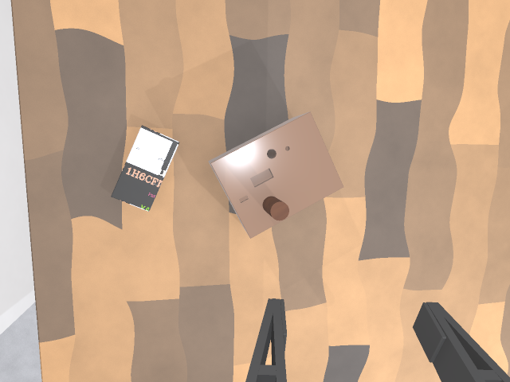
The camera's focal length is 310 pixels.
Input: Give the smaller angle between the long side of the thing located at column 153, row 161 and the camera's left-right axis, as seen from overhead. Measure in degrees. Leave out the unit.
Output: 65
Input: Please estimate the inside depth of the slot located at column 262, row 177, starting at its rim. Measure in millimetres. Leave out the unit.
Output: 6
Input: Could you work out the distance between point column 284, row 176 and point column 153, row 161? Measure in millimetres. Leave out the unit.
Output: 141
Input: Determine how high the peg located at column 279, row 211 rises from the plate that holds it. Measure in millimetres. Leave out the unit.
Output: 34
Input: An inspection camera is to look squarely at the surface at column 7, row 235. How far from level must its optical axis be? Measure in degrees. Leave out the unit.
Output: 0
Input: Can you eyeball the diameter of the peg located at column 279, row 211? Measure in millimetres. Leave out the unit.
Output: 17
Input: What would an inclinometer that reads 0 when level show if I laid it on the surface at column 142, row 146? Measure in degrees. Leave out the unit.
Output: 0
